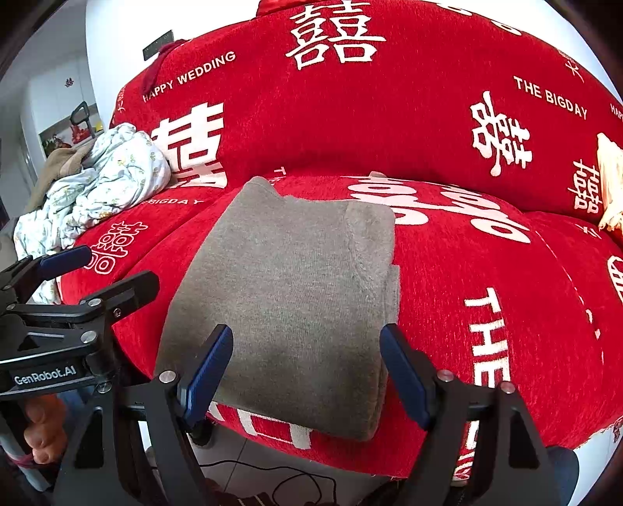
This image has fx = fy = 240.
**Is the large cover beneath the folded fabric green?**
No, it is red.

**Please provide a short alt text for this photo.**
Robotic grippers are positioned near a folded grey cloth lying on a red cover printed with white wedding-themed lettering.

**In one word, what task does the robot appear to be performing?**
Folding

**What's the camera depth reading for the folded grey knit garment near [288, 295]? In centimetres, please. Round it. Just the number.**
19

